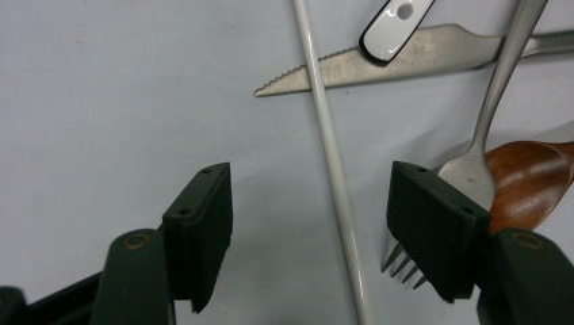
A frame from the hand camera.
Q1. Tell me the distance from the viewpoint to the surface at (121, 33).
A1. 12.0 cm.

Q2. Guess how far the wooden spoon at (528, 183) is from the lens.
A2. 12.1 cm.

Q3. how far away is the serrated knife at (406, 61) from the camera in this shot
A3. 12.9 cm.

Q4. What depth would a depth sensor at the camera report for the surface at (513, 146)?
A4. 12.5 cm.

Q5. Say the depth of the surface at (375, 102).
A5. 13.1 cm.

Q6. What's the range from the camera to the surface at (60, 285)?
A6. 11.9 cm.

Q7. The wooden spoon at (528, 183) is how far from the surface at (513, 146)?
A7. 1.6 cm.

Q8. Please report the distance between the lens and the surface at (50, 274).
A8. 11.9 cm.

